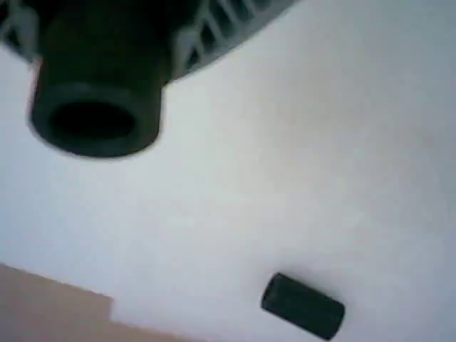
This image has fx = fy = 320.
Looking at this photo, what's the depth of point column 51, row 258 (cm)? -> About 24.3 centimetres from the camera.
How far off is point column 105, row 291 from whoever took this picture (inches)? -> 9.4 inches from the camera.
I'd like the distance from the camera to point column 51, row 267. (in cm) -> Depth: 24.0 centimetres.
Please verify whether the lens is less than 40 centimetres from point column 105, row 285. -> yep
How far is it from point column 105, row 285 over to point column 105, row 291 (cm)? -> 0.5 centimetres
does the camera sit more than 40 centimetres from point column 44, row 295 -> nope
